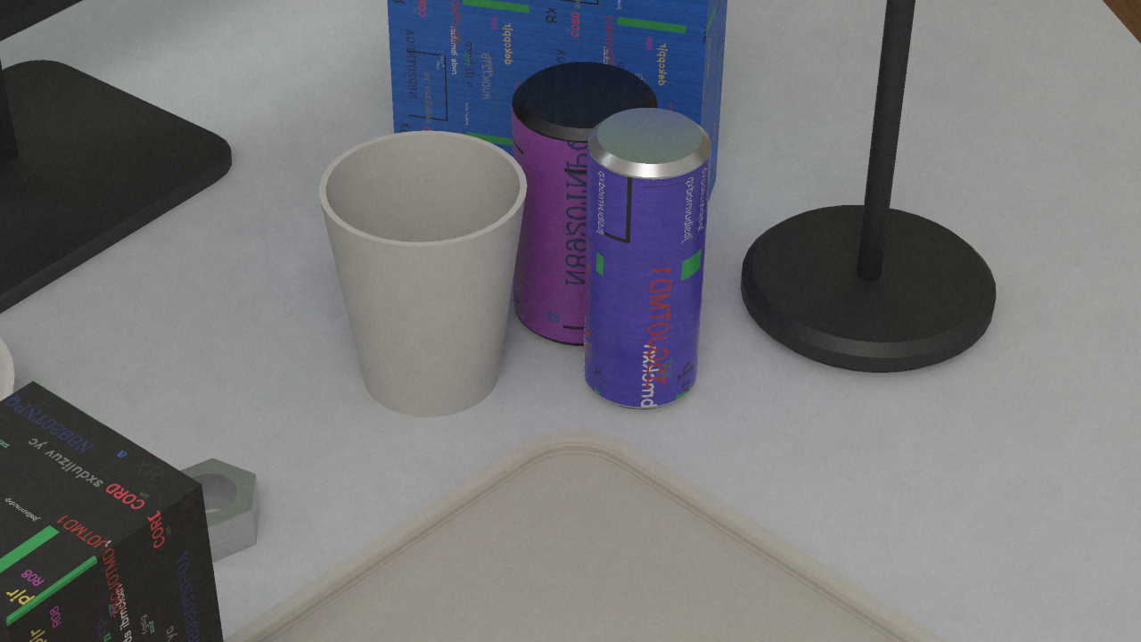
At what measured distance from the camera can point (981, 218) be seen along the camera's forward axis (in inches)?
40.81

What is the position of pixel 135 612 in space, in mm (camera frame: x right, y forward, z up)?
(-121, 554, -81)

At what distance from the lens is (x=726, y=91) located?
3.725ft

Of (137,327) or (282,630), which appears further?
(137,327)

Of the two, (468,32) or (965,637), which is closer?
(965,637)

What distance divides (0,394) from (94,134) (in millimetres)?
246

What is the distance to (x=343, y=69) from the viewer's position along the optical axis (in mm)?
1150

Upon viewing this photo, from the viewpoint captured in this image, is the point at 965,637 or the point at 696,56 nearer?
the point at 965,637

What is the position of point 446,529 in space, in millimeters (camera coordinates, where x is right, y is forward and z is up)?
(-53, 843, -88)

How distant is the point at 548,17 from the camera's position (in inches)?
37.57

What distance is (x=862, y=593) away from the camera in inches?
31.56

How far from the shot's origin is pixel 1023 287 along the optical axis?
3.243 ft

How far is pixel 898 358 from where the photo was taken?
3.027 ft

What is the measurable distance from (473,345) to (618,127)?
117 millimetres

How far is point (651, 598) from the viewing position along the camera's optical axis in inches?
31.94

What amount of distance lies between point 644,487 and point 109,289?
0.298 metres

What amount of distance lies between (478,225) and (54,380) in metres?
0.210
